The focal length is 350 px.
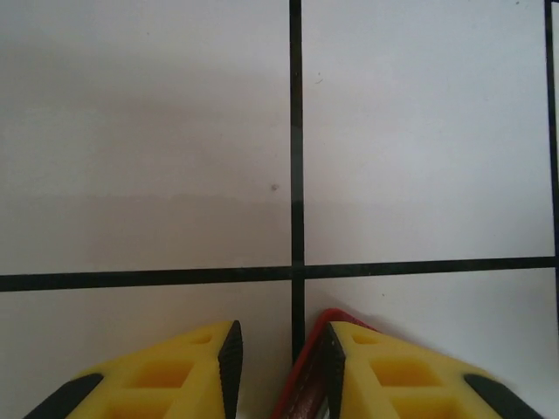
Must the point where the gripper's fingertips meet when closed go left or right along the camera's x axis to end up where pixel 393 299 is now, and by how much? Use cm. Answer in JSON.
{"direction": "right", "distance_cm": 3.5}

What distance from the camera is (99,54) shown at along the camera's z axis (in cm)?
9.0

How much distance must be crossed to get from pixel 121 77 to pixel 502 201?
127 millimetres

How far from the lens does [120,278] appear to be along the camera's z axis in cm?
8.9

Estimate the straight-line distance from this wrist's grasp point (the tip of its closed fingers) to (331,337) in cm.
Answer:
1.7

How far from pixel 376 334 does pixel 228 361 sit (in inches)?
1.35

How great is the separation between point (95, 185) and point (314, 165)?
60 mm

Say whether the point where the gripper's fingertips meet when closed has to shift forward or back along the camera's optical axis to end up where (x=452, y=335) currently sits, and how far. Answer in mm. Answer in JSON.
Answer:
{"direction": "forward", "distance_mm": 18}

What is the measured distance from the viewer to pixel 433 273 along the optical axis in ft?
0.37

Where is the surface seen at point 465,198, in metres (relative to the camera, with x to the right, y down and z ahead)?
(0.063, -0.004, 0.116)

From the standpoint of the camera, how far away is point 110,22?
0.09 meters

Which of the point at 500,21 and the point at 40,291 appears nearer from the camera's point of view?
the point at 40,291

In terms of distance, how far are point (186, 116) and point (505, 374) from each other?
0.436ft

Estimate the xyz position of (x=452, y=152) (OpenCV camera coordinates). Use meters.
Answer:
(0.058, -0.020, 0.115)

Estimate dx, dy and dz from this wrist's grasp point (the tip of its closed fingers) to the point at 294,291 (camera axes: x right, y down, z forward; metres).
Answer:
(0.003, -0.011, 0.006)

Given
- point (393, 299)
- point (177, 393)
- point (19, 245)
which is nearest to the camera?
point (177, 393)

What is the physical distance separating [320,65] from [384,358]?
3.25 inches

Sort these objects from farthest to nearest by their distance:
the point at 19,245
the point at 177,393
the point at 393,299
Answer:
1. the point at 393,299
2. the point at 19,245
3. the point at 177,393

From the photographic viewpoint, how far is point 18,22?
85 mm

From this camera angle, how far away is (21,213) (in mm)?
84

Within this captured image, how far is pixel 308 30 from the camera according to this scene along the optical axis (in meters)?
0.10

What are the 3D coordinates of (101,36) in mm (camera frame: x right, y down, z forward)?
(-46, -46, 90)

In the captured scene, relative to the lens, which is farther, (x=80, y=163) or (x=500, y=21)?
(x=500, y=21)

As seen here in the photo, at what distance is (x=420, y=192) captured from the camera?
11.2cm

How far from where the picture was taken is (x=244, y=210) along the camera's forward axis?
0.319 feet

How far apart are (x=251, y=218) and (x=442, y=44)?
8.8 centimetres

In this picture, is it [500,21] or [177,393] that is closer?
[177,393]
